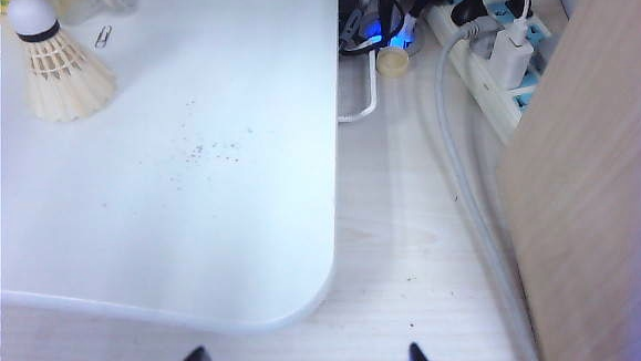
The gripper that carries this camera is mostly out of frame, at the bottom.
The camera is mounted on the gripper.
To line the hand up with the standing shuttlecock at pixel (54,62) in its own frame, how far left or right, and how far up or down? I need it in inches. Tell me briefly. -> The gripper should go 7.7 inches left and 1.5 inches down.
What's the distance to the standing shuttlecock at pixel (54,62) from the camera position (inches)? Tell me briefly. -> Maybe 12.9 inches.
